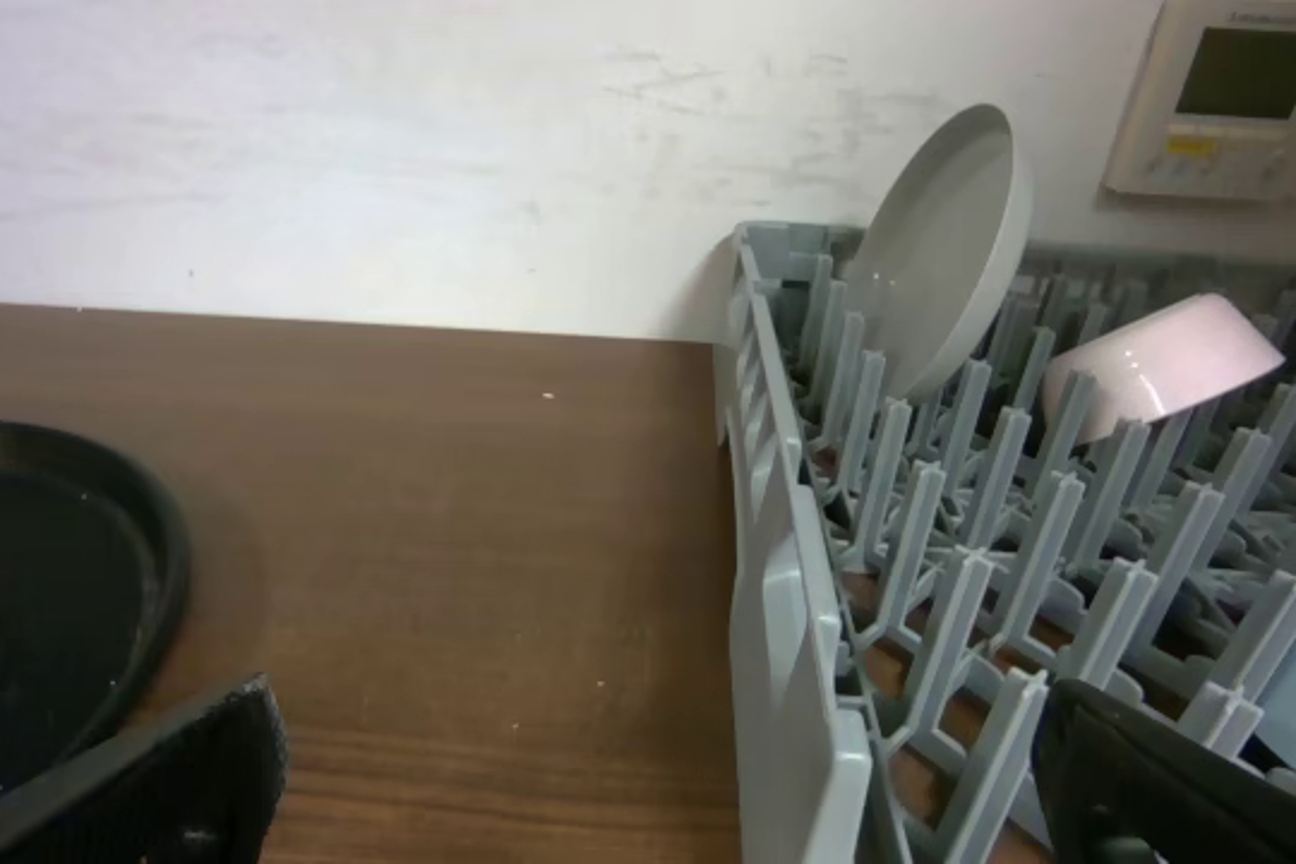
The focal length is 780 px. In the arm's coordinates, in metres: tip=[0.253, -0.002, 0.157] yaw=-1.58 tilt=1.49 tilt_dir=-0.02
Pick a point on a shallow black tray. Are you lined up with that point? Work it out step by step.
Shallow black tray: pixel (39, 555)
Spot straight below the gripper: below the picture
Offset right in the picture ≈ -0.275 m
Offset up in the picture ≈ 0.216 m
Picture right, in the arm's axes = (cos(yaw), sin(yaw)) = (cos(-1.58), sin(-1.58)) = (-0.009, -1.000)
Picture up, in the arm's axes = (-sin(yaw), cos(yaw)) = (1.000, -0.009)
Move = offset right * picture right + offset up * picture up = -0.275 * (-0.009, -1.000) + 0.216 * (1.000, -0.009) = (0.218, 0.273) m
New position = tip + move = (0.253, -0.002) + (0.218, 0.273) = (0.471, 0.271) m
Length of the move = sqrt(0.218^2 + 0.273^2) = 0.349 m
Lined up (within 0.02 m)? 0.349 >= 0.02, so no
